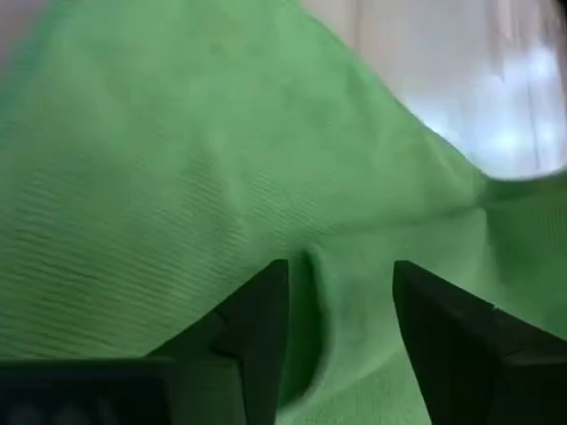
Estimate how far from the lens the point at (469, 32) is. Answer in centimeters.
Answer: 27.2 centimeters
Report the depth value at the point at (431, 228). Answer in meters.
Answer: 0.181 meters
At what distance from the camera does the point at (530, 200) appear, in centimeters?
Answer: 19.0 centimeters
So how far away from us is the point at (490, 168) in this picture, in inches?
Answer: 9.8 inches
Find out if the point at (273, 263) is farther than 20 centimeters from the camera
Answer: Nope
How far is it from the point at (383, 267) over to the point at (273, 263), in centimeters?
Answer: 7.0 centimeters
